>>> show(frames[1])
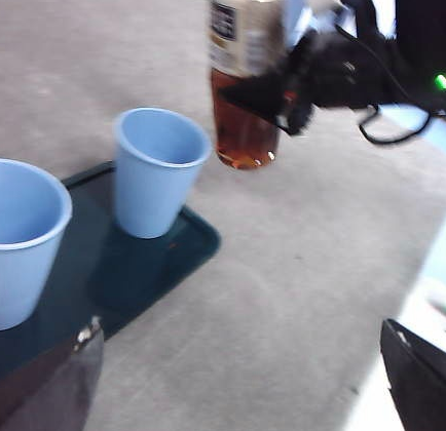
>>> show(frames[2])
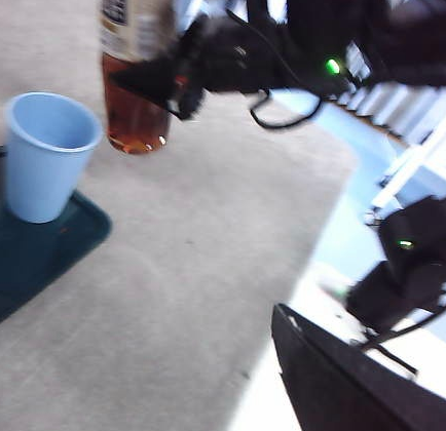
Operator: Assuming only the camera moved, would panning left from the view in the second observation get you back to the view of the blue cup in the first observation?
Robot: Yes.
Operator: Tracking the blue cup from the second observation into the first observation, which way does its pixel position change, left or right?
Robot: Right.
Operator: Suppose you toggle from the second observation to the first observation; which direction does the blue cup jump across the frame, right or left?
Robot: Right.
